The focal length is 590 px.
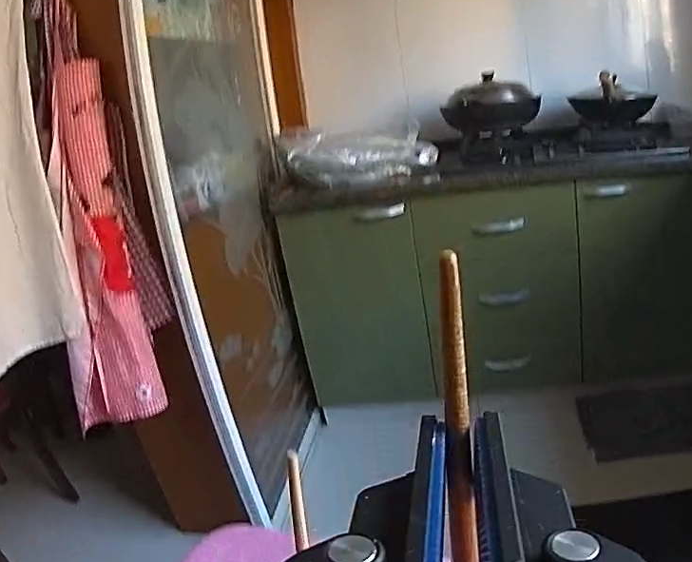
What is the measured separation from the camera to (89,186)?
112.0 cm

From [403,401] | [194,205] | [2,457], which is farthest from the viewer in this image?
[2,457]

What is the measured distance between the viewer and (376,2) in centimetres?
195.3

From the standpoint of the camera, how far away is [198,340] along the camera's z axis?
122.7 centimetres

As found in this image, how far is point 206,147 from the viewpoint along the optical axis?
1.384 m

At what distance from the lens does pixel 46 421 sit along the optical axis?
6.558 feet

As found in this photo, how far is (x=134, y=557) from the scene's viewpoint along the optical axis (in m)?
1.475

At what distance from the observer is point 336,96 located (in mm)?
2080

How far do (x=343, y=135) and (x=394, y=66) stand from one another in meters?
0.454

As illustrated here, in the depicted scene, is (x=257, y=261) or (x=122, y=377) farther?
(x=257, y=261)

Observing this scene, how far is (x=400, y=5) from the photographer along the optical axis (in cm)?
193.8

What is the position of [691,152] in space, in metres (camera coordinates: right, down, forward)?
(0.997, -0.389, 1.472)

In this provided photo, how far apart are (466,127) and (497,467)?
1.782 m

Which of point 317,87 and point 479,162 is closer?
point 479,162

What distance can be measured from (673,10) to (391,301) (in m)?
1.502

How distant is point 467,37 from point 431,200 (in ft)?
2.391

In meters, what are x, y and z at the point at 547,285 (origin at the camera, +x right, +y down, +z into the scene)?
(0.589, 0.013, 1.645)
